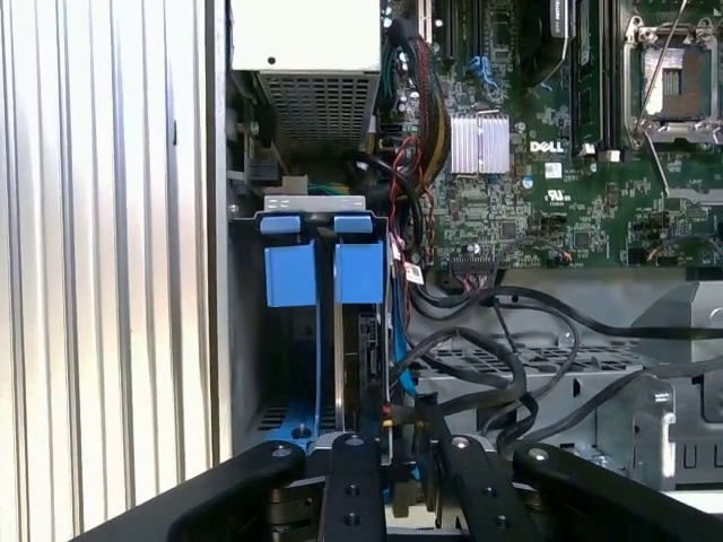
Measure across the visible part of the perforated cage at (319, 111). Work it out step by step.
Actual span ≈ 5.0 cm
Endpoints: (276, 111), (372, 111)
Span in pixels = 372 - 276 = 96 px
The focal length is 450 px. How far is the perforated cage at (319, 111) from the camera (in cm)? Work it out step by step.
Depth = focal length * actual span / span in pixels = 450 * 5.0 / 96 = 23.4 cm
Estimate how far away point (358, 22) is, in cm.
18.5
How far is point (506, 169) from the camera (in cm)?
33.2
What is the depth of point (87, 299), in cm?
33.4
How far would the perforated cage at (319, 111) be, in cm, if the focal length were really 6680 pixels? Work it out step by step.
Depth = focal length * actual span / span in pixels = 6680 * 5.0 / 96 = 347.9 cm
